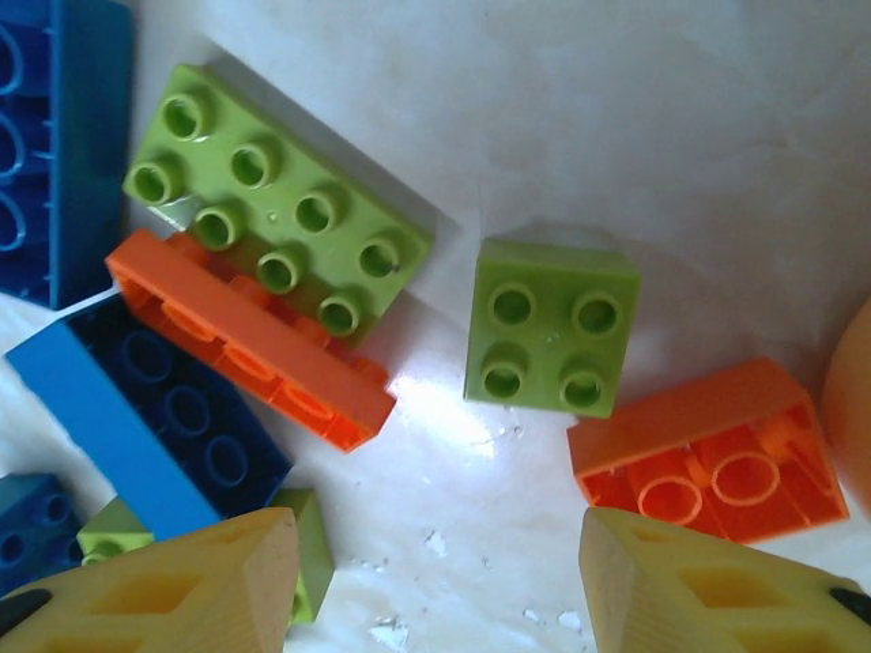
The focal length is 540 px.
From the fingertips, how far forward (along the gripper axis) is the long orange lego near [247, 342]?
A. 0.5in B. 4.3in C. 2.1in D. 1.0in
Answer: D.
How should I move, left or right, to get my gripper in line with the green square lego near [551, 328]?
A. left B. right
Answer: B.
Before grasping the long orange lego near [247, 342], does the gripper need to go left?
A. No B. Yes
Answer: B.
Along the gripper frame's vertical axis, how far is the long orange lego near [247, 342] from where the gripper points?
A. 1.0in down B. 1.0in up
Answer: B.
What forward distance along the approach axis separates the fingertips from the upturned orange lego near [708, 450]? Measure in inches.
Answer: 0.8in
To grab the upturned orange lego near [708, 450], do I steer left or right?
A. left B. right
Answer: B.
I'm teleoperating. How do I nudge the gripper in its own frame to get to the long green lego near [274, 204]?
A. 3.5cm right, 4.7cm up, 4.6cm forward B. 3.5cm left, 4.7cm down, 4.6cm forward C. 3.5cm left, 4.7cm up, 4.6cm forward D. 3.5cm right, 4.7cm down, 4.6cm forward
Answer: C.
